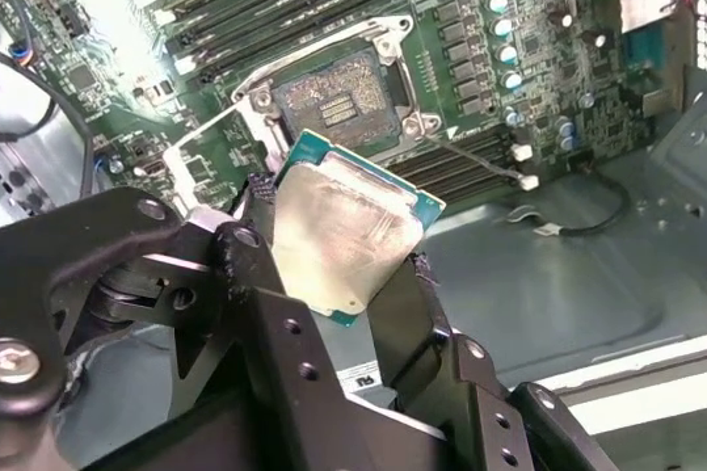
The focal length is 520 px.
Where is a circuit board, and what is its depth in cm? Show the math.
Location: (156, 46)
Endpoints: (54, 83), (623, 83)
Span in the image = 623 - 54 = 569 px
True span ~ 31.0 cm
Depth = focal length * true span / span in the image = 520 * 31.0 / 569 = 28.3 cm
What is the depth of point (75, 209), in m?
0.091
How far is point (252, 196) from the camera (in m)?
0.135
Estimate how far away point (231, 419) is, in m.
0.073
